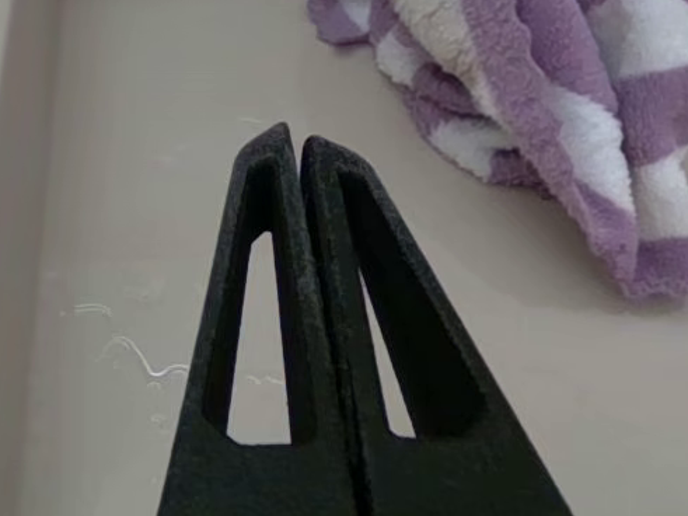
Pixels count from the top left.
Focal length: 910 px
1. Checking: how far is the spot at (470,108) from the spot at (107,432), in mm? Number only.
165
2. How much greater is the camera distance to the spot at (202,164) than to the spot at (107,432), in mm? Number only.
57
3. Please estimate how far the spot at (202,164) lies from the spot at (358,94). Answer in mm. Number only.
67
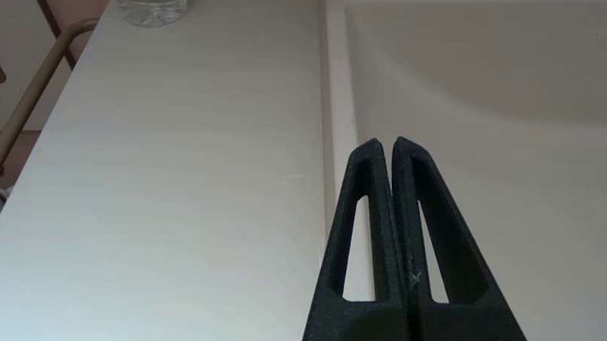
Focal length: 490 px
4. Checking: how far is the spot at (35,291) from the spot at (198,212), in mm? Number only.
102
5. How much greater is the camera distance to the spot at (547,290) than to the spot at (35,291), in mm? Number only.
57
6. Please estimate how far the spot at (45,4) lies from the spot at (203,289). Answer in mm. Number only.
433
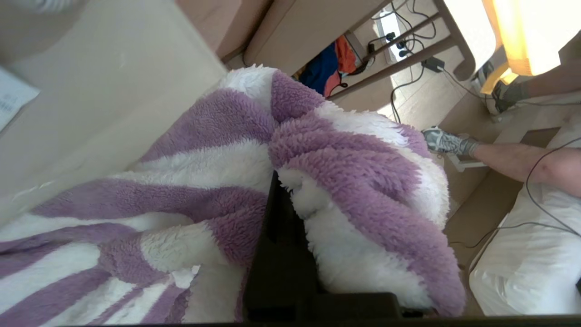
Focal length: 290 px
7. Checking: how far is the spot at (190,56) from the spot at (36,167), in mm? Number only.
157
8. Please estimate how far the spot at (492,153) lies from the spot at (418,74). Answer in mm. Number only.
503
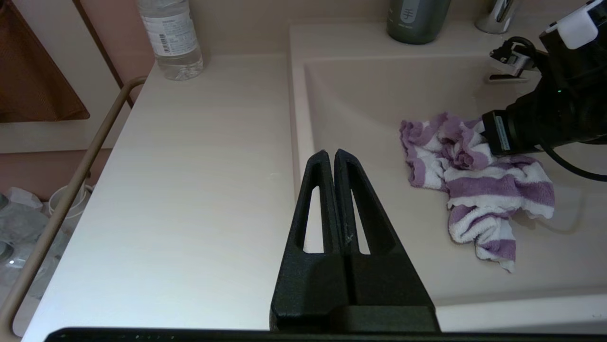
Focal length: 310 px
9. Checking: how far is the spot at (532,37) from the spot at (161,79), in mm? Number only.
553
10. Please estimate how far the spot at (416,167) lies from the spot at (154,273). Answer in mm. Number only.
336
